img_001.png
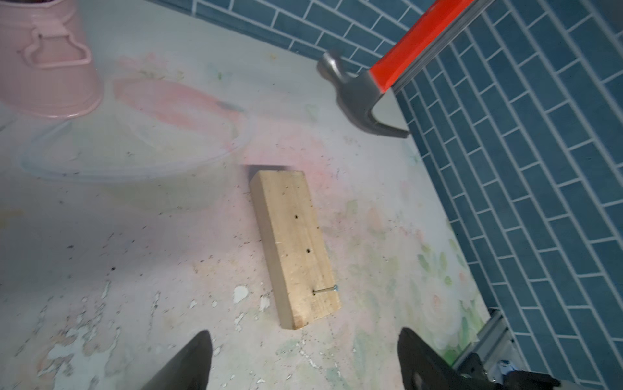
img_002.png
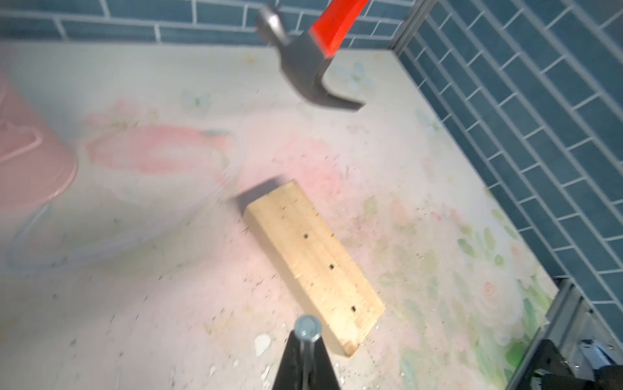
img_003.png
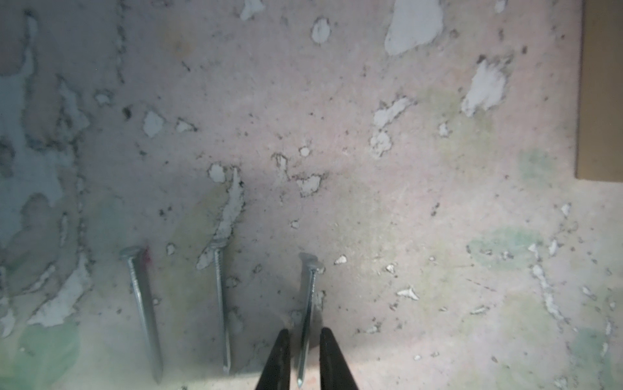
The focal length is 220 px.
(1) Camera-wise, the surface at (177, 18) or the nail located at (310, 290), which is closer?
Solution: The surface at (177, 18).
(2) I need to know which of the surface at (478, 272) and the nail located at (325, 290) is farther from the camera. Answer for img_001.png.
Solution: The surface at (478, 272).
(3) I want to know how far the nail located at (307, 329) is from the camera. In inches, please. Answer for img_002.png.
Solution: 3.4 in.
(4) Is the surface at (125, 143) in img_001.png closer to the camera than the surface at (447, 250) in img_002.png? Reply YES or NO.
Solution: YES.
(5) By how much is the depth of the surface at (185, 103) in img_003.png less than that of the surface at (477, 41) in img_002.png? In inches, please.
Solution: 17.4 in.
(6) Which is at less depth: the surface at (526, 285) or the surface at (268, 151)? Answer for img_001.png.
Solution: The surface at (268, 151).
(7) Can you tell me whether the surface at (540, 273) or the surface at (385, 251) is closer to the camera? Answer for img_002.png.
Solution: The surface at (385, 251).
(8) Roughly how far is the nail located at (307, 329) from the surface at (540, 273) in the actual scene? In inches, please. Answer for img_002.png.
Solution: 26.7 in.
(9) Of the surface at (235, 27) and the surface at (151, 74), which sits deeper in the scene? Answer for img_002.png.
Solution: The surface at (235, 27).
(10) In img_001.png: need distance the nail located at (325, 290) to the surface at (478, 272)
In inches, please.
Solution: 23.6 in.
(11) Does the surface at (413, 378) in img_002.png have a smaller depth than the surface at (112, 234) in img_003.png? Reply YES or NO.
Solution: NO.
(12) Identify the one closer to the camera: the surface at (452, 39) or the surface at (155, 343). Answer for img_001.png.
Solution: The surface at (155, 343).
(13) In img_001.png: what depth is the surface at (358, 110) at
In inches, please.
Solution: 8.2 in.
